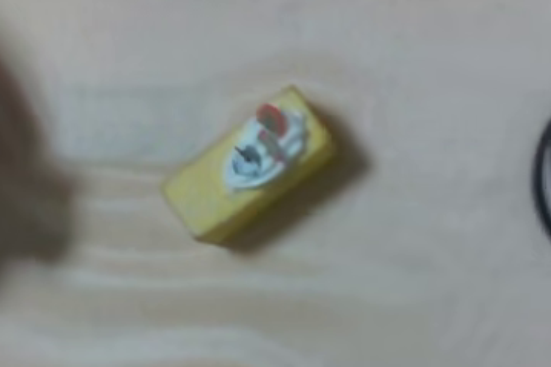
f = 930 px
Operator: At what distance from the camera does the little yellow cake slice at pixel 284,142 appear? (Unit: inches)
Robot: 13.2
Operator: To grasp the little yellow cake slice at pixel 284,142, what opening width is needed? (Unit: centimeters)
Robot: 3.2
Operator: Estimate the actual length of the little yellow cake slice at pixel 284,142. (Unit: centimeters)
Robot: 6.3
